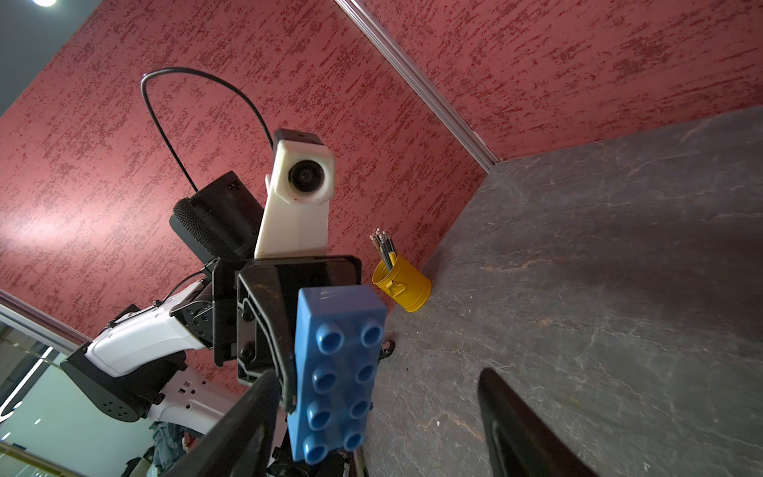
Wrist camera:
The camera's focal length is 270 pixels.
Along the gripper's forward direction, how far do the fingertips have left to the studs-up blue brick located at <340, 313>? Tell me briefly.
Close to 12 millimeters.
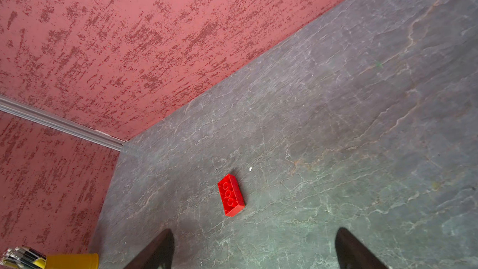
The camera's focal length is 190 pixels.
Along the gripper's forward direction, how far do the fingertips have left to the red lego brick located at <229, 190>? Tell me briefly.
Close to 204 millimeters.
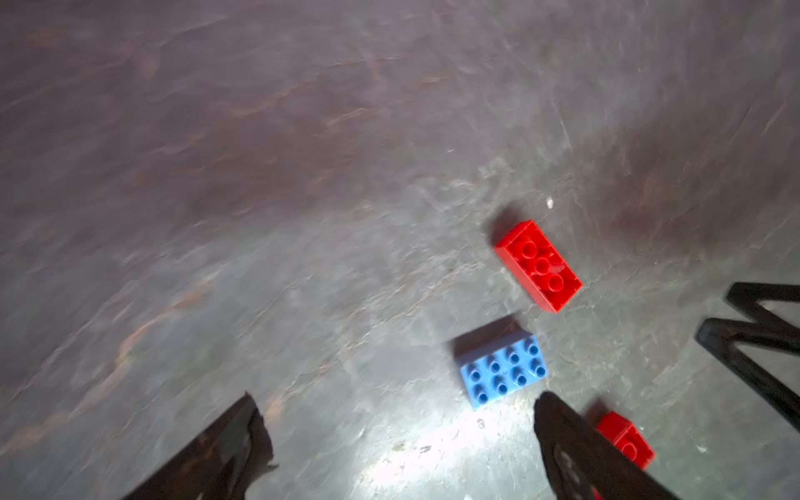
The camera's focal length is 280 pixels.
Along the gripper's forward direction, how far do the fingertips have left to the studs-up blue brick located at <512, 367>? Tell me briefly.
Close to 90 millimeters.
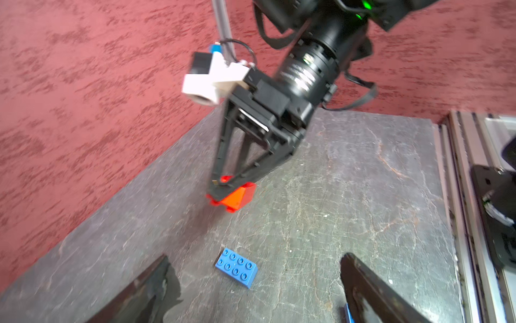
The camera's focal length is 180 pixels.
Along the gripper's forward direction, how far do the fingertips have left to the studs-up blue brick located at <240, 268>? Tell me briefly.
Close to 125 millimeters.
